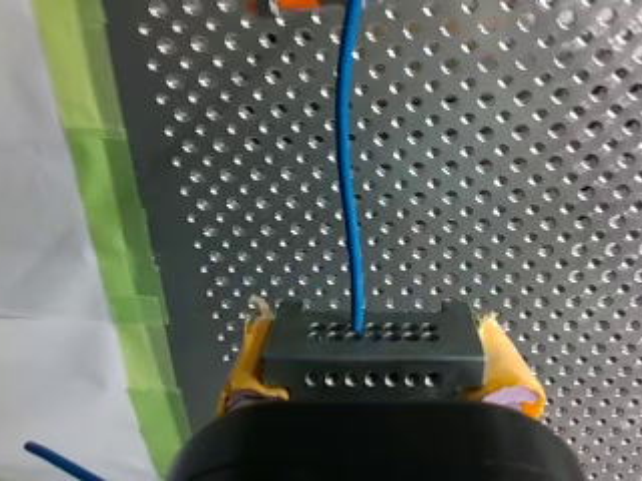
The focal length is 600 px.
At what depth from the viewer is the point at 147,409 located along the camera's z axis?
50.8cm

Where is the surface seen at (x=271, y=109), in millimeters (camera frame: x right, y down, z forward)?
(-29, -77, 362)

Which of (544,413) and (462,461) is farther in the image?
(544,413)

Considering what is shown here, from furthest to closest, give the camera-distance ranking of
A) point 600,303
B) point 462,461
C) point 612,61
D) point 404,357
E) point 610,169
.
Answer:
point 600,303 → point 610,169 → point 612,61 → point 404,357 → point 462,461

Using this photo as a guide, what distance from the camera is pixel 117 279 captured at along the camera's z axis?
0.445 m

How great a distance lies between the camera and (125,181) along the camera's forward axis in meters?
0.404

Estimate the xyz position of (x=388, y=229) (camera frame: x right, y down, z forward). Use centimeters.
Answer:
(4.4, -0.7, 39.1)

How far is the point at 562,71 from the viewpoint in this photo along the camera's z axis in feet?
1.058

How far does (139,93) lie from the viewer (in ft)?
1.221

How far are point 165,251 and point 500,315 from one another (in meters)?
0.236

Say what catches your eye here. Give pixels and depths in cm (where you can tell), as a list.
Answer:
- blue cable (346, 151)
- perforated table (588, 201): 35.6 cm
- black connector (374, 345): 11.0 cm

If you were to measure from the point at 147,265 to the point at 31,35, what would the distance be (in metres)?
0.159

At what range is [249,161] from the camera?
1.250ft

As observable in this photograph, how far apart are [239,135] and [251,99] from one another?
2.4cm

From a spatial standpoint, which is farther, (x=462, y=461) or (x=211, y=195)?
(x=211, y=195)

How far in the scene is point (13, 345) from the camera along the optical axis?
504 millimetres

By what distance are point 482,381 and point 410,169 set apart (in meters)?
0.268

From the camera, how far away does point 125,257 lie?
0.435 meters
